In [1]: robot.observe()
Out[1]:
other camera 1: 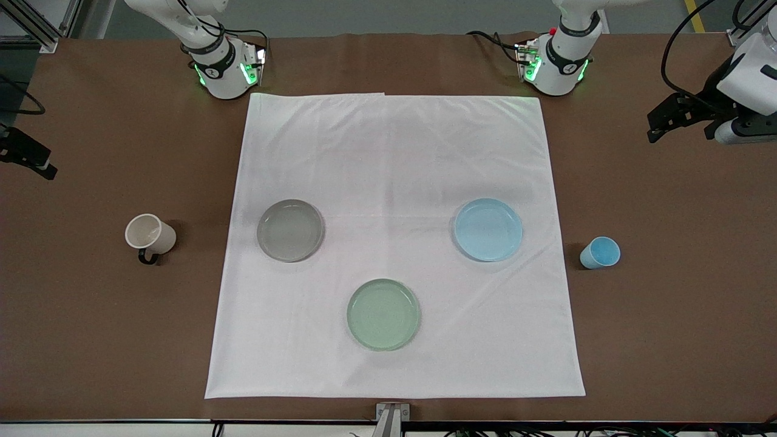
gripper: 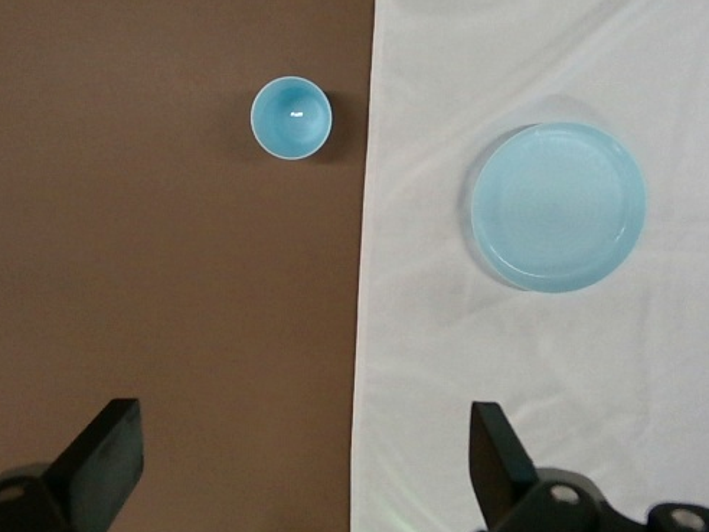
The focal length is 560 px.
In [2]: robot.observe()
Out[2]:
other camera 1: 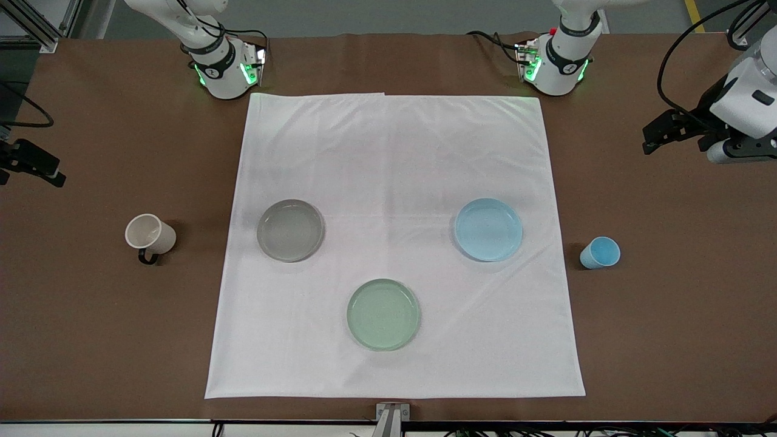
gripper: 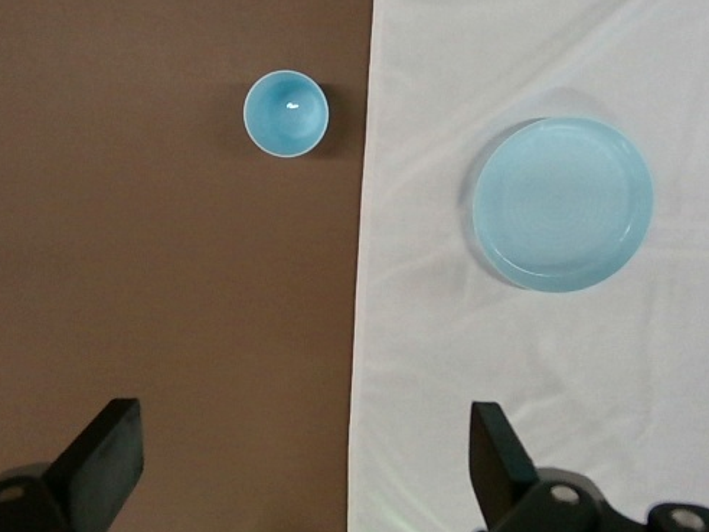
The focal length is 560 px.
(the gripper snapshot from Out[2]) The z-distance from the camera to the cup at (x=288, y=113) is 0.575 meters.
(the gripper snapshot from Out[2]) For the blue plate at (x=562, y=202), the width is 0.192 meters.
